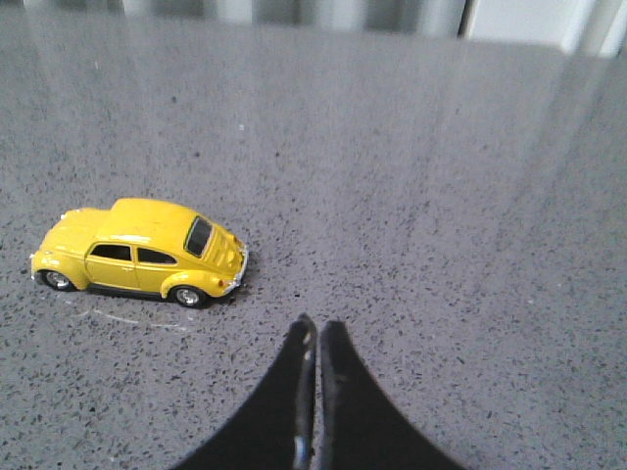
the yellow beetle how wide
Answer in centimetres. Tell me briefly.
=> Close to 4.9 centimeters.
what depth is the yellow beetle at
Answer in centimetres. Tell me briefly.
=> Depth: 23.6 centimeters.
Need to know how long the yellow beetle is before moving on. Answer in centimetres. Tell me briefly.
=> I'd guess 10.5 centimeters.
